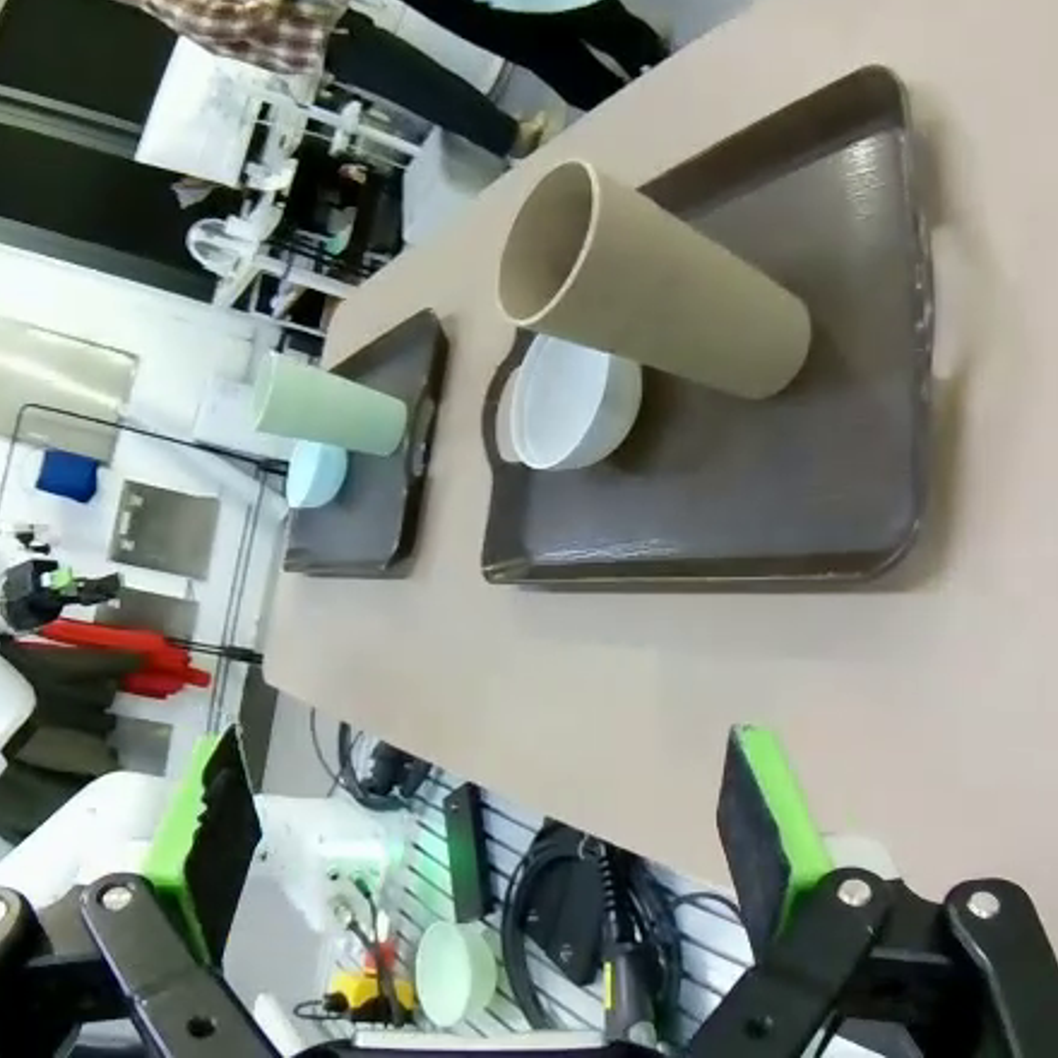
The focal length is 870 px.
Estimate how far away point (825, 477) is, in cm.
42.5
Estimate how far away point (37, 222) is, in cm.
373.9
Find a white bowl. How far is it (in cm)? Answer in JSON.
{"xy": [571, 383], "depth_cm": 61.5}
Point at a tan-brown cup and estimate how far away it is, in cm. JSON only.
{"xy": [602, 270], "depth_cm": 37.2}
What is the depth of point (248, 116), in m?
3.027
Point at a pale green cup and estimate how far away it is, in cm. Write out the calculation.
Position in the image: (304, 402)
Endpoints: (323, 440), (336, 376)
Size in pixels = sqrt((336 - 323)**2 + (440 - 376)**2) = 65 px
Actual size ~ 6.8 cm
Depth = focal length * actual size / size in pixels = 870 * 6.8 / 65 = 91.0 cm
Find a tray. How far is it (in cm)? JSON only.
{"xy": [794, 491], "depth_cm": 44.2}
